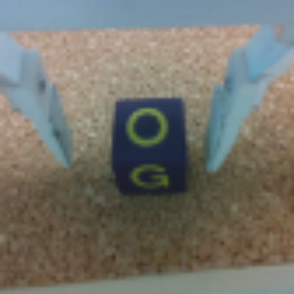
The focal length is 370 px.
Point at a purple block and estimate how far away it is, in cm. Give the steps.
Position in the image: (155, 148)
Opposite edges: (148, 99), (148, 190)
Span in pixels = 190 - 99 = 91 px
Real span ≈ 4.3 cm
Distance from the camera = focal length × real span / span in pixels = 370 × 4.3 / 91 = 17.5 cm
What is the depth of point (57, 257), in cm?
17.5
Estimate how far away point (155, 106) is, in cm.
17.4
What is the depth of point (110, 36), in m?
0.249
